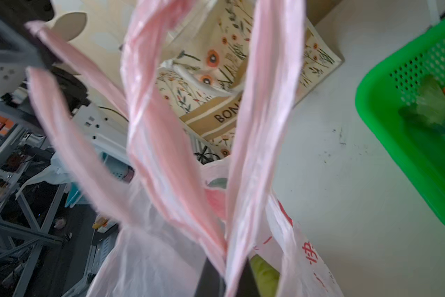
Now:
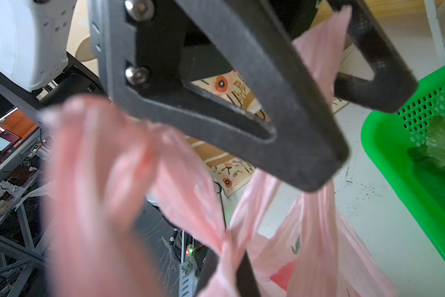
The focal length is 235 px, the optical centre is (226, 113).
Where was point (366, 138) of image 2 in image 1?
[360, 100]
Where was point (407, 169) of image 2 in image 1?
[397, 128]
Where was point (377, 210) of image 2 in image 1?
[370, 168]
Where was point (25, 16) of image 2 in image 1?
out of view
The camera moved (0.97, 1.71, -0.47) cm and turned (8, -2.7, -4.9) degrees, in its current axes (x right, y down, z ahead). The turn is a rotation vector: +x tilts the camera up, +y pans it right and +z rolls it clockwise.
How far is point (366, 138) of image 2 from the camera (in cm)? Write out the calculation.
In image 1: (360, 100)
Lens distortion: small
Corrected for the turn = (360, 100) rotated by (-8, 2.7, 4.9) degrees = (375, 145)
Parallax in x = 375 - 366 = 9 px, too small to triangulate
Estimated depth ≈ 33.4 cm
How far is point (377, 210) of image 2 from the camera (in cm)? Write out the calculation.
In image 1: (370, 168)
Lens distortion: small, but non-square pixels can throw off triangulation
Estimated depth ≈ 35.4 cm
